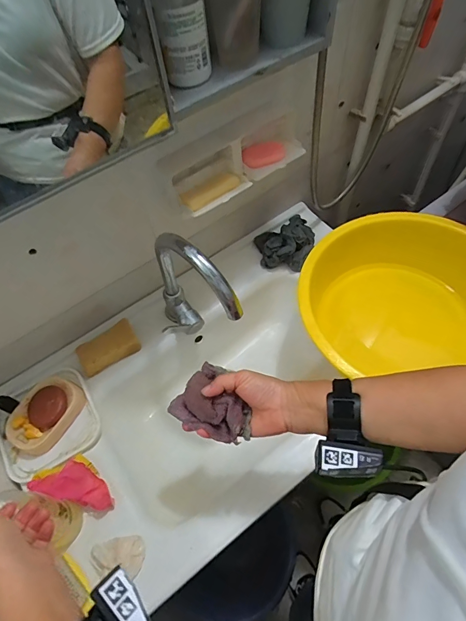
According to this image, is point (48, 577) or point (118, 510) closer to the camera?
point (48, 577)

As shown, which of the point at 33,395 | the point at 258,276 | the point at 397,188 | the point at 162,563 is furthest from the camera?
the point at 397,188

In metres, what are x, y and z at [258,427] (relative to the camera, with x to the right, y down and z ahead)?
(0.031, 0.143, 0.449)

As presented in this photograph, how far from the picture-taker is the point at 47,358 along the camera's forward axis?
761mm

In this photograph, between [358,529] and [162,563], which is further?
[162,563]

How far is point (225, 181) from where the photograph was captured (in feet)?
1.991

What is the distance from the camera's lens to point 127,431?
0.757 metres

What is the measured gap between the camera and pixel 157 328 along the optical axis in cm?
78.0

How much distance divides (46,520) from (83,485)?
181 millimetres

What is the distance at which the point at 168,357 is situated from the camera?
2.588ft

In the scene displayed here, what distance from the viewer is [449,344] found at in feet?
2.443

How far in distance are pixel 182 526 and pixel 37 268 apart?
49.7 cm

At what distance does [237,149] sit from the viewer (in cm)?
61.2

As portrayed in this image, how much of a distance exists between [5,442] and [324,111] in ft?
2.976

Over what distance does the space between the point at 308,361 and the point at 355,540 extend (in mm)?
489

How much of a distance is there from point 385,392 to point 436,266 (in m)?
0.447

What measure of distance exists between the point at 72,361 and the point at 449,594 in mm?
702

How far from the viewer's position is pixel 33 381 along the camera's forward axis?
0.731 metres

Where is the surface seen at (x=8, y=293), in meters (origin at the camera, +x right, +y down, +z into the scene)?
(-0.384, -0.030, 0.628)

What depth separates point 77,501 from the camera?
0.584 m

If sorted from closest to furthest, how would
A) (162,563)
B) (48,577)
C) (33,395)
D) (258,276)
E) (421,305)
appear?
(48,577)
(162,563)
(33,395)
(421,305)
(258,276)

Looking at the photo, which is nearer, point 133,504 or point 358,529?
point 358,529

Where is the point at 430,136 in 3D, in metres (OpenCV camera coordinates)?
(0.570, -0.501, 1.061)
